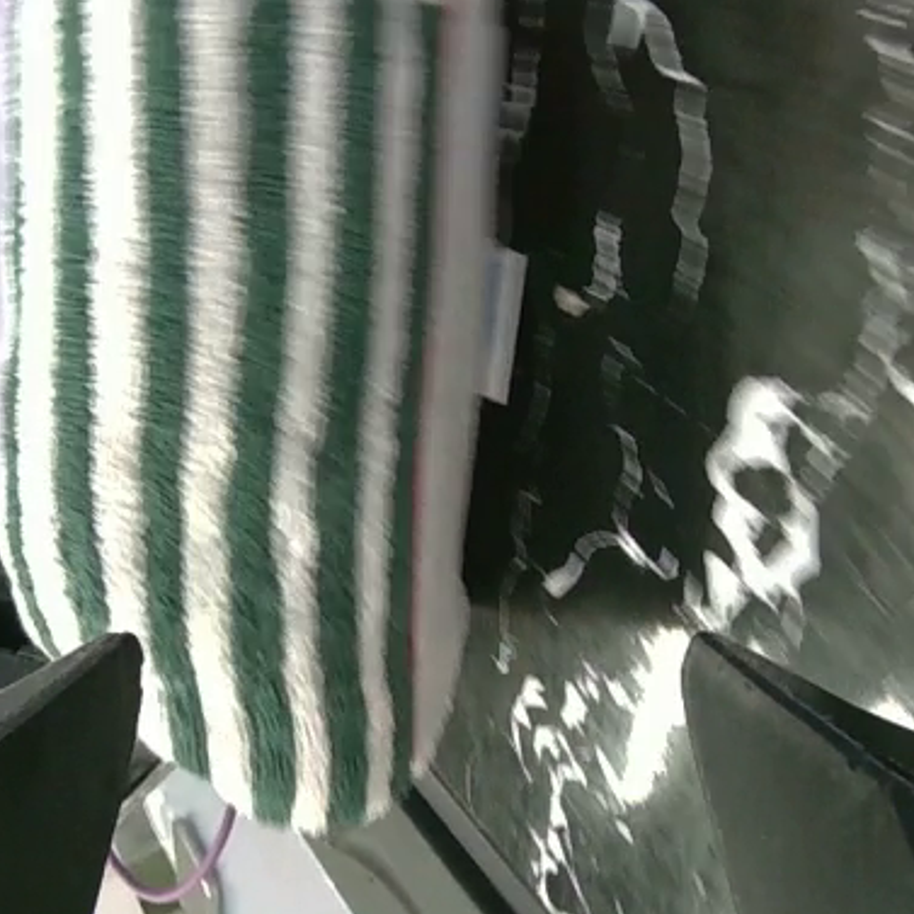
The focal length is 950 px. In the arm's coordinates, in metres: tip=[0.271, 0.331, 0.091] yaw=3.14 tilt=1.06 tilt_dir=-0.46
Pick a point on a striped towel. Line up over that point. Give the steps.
Striped towel: at (243, 216)
Spot straight below the gripper: (754, 527)
Offset right in the picture ≈ -0.055 m
Offset up in the picture ≈ 0.059 m
Picture right, in the arm's axes = (cos(yaw), sin(yaw)) = (cos(3.14), sin(3.14)) = (-1.000, 0.002)
Picture up, in the arm's axes = (-sin(yaw), cos(yaw)) = (-0.002, -1.000)
Move = offset right * picture right + offset up * picture up = -0.055 * (-1.000, 0.002) + 0.059 * (-0.002, -1.000) = (0.055, -0.059) m
Goal = tip + move = (0.271, 0.331) + (0.055, -0.059) = (0.326, 0.272) m
Distance to move = sqrt(0.055^2 + (-0.059)^2) = 0.081 m
Lined up to begin with (within 0.02 m)? 0.081 >= 0.02, so no
